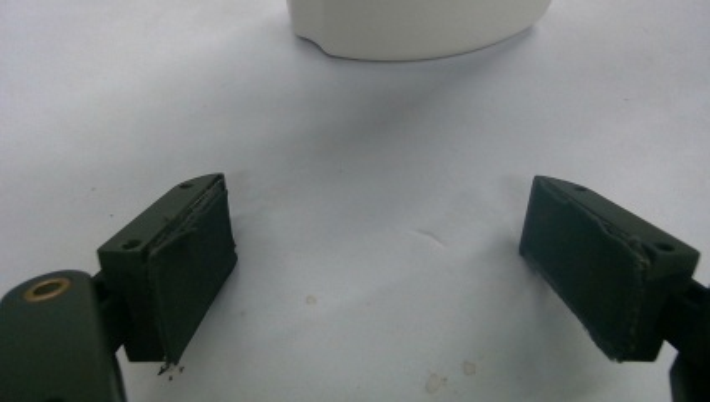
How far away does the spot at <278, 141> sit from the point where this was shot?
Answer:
4.7 in
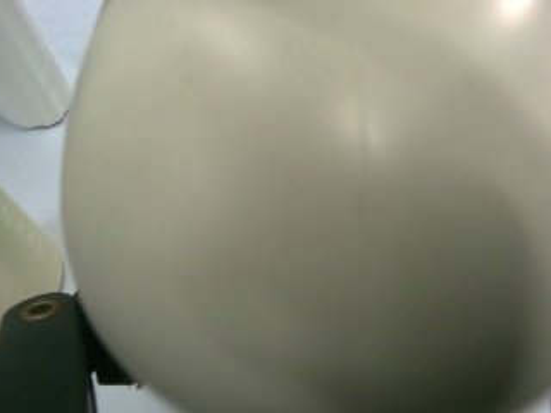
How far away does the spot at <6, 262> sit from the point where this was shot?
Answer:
6.4 in
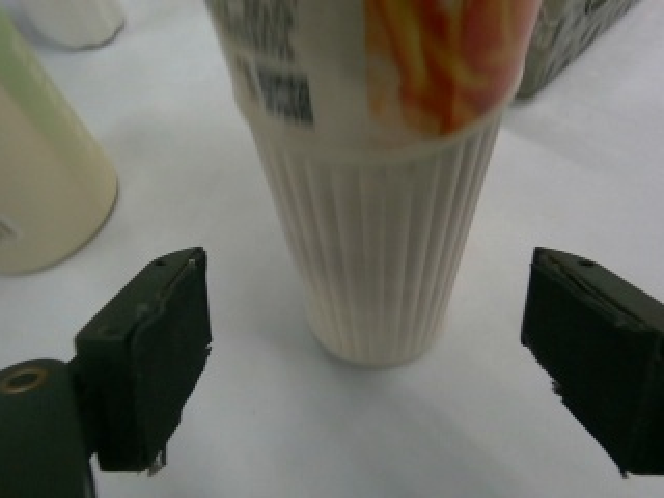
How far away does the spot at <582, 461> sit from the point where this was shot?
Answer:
5.7 in
